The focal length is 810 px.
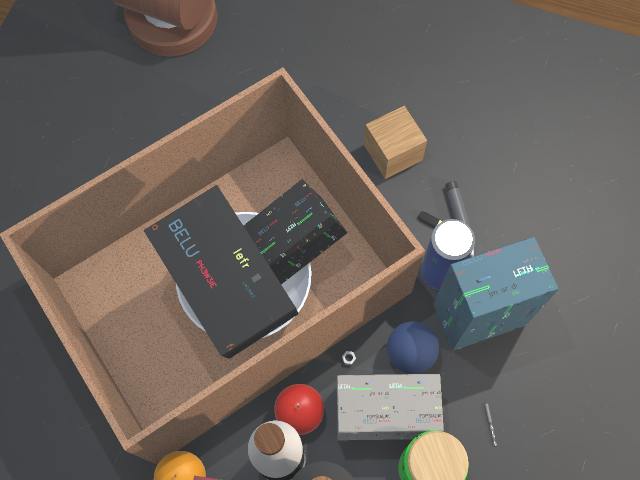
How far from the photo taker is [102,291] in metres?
1.098

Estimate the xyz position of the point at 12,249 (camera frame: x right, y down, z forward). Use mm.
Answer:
(-359, 11, 942)

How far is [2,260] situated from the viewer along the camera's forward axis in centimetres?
111.8

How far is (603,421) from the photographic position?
1.033 metres

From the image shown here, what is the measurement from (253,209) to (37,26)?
1.521ft

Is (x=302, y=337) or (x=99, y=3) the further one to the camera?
(x=99, y=3)

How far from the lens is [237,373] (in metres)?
0.888

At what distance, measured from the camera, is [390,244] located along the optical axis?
102.1 centimetres

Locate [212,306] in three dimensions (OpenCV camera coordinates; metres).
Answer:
(-0.120, 0.074, 0.899)

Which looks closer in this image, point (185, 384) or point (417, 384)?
point (417, 384)

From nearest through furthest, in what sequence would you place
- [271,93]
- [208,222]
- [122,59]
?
1. [208,222]
2. [271,93]
3. [122,59]

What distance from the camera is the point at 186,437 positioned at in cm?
99.3

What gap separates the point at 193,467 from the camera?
3.181ft

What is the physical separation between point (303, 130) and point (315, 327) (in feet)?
0.961

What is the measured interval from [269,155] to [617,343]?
54.3cm

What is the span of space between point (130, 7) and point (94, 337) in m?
0.476

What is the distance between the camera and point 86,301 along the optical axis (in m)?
1.093
